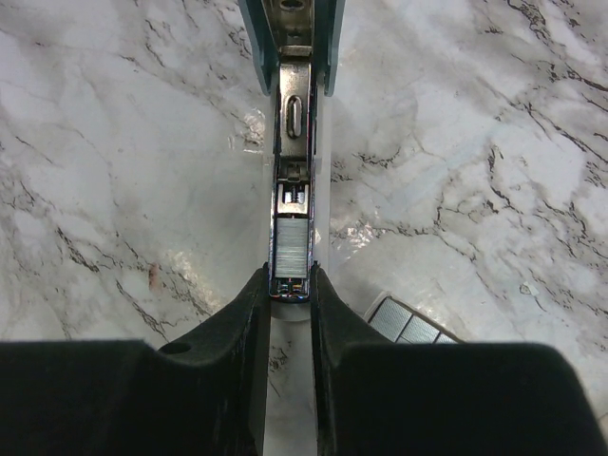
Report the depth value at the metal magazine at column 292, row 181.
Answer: 5.6 in.
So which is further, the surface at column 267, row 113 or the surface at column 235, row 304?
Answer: The surface at column 267, row 113.
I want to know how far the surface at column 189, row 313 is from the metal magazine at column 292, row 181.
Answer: 3.0 in.
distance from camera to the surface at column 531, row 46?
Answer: 6.7 in.
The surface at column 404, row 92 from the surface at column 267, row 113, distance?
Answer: 2.5 in.
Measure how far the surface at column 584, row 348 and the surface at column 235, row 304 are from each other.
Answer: 5.6 in.
